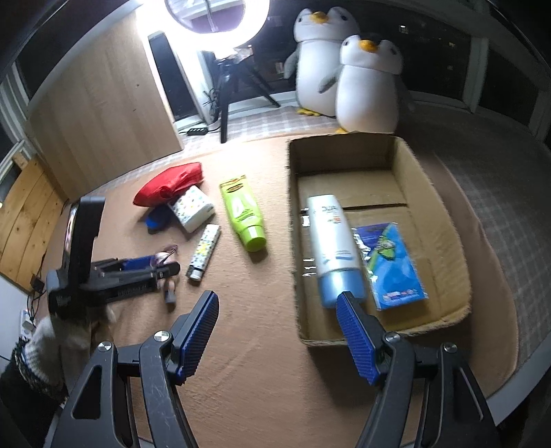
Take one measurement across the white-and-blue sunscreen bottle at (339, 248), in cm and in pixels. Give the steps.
Real size ≈ 4.7 cm
Endpoints: (313, 253), (357, 246)
Size in the image = √((357 - 313)² + (253 - 246)²) = 45 px
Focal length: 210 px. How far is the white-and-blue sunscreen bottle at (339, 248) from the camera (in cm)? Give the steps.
Distance = focal length × real size / size in the image = 210 × 4.7 / 45 = 21.9 cm
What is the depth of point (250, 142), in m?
0.40
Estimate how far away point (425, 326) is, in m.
0.17
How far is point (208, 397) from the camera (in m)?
0.18
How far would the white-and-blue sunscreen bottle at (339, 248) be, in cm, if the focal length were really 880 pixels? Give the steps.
Distance = focal length × real size / size in the image = 880 × 4.7 / 45 = 91.9 cm
